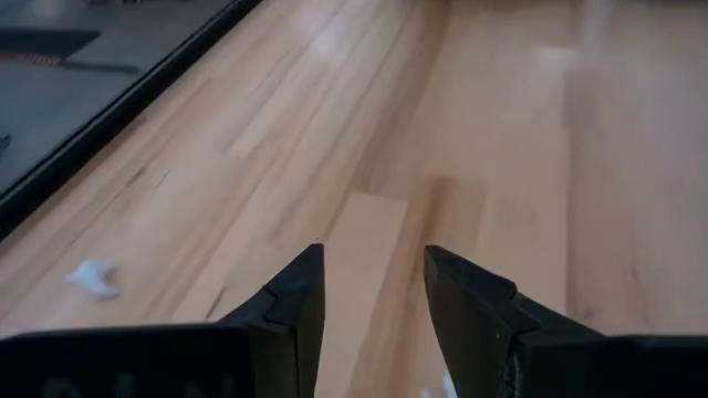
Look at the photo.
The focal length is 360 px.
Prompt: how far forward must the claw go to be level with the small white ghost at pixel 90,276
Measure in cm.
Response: Approx. 11.0 centimeters

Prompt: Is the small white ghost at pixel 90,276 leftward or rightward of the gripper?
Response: Left

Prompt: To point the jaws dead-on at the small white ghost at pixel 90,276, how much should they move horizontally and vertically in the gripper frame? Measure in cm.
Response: 18.9 centimeters left, 7.3 centimeters down

